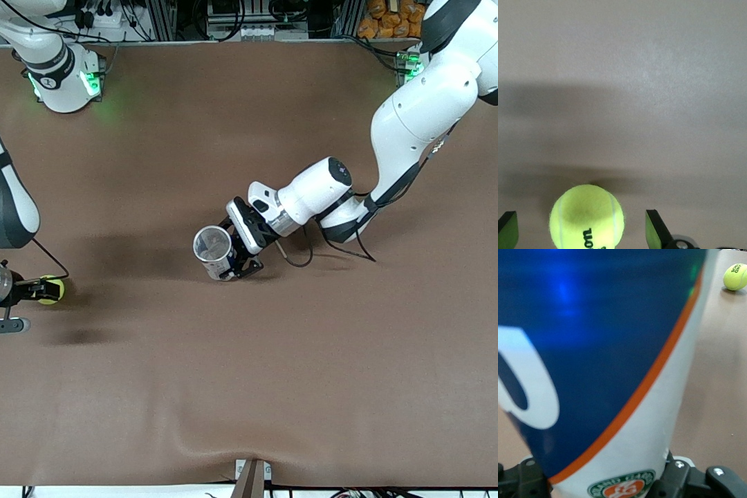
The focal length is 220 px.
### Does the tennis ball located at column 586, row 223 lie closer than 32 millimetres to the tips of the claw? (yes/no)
yes

